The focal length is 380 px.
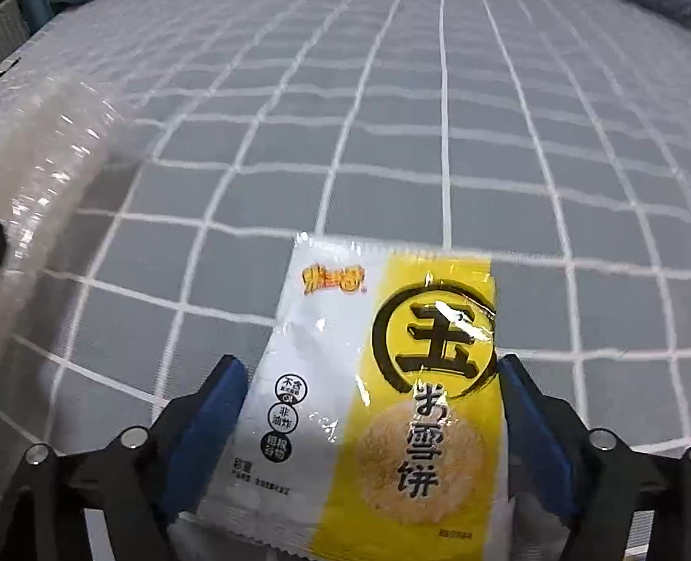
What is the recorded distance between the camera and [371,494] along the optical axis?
0.095 metres

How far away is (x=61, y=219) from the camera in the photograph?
119 mm

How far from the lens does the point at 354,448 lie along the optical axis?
4.01 inches

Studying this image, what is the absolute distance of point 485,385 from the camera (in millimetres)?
107

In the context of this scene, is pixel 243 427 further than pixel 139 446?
Yes

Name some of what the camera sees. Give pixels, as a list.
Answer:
- bubble wrap (38, 178)

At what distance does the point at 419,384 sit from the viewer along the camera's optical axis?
110mm

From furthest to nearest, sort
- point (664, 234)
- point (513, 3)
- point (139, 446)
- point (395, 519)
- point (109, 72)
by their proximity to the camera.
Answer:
1. point (513, 3)
2. point (109, 72)
3. point (664, 234)
4. point (395, 519)
5. point (139, 446)

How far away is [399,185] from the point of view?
0.515 ft

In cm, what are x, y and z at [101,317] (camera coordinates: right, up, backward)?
(-10.0, -1.6, -13.2)

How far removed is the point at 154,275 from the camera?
0.141 m

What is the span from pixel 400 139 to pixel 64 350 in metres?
0.181

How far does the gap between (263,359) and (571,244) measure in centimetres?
12.7

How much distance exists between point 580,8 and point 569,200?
1.459 ft

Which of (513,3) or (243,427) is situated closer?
(243,427)

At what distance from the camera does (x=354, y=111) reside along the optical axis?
189mm

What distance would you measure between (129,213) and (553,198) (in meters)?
0.196

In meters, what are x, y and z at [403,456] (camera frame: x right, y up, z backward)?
(0.016, -0.051, -0.099)
